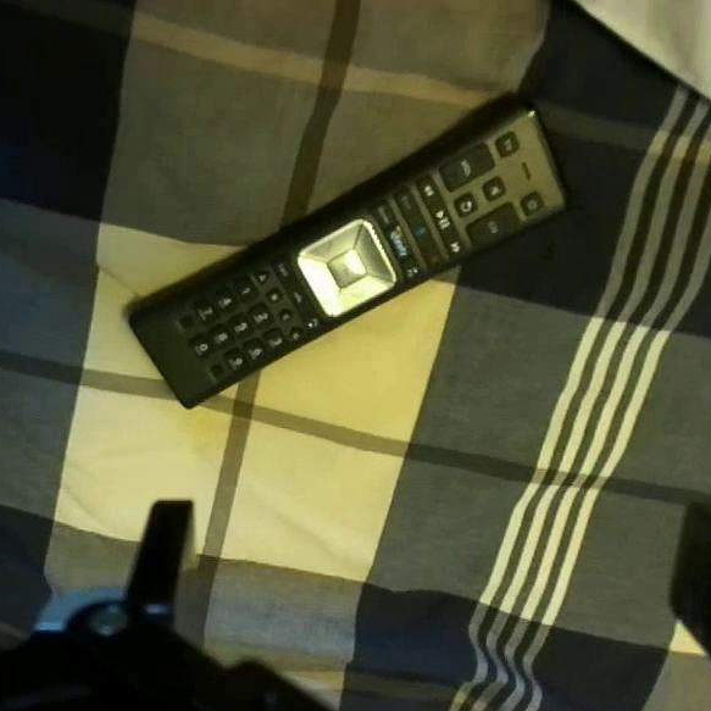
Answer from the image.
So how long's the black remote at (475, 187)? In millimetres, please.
Approximately 185 millimetres
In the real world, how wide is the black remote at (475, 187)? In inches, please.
Approximately 1.9 inches
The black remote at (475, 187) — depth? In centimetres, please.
Approximately 36.5 centimetres
